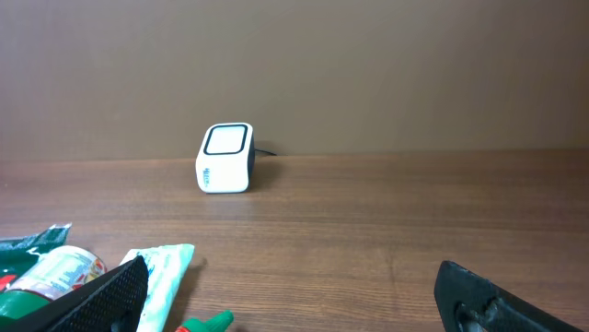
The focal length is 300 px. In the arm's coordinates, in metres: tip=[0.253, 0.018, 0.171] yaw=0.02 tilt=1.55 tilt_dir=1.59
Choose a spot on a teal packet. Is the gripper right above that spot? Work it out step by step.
Teal packet: at (21, 249)
Spot straight below the gripper: below the image
Error right in the image: about -0.353 m
Error up in the image: about 0.218 m
Image right, in the arm's axes = (cos(yaw), sin(yaw)) = (cos(0.02), sin(0.02)) = (1.000, 0.020)
Image up, in the arm's axes = (-sin(yaw), cos(yaw)) = (-0.020, 1.000)
Move = error right * image right + error up * image up = -0.353 * (1.000, 0.020) + 0.218 * (-0.020, 1.000) = (-0.357, 0.211) m
New position = tip + move = (0.253, 0.018) + (-0.357, 0.211) = (-0.104, 0.229) m
Length of the move = sqrt((-0.357)^2 + 0.211^2) = 0.415 m
Lined up (within 0.02 m)? 0.415 >= 0.02, so no
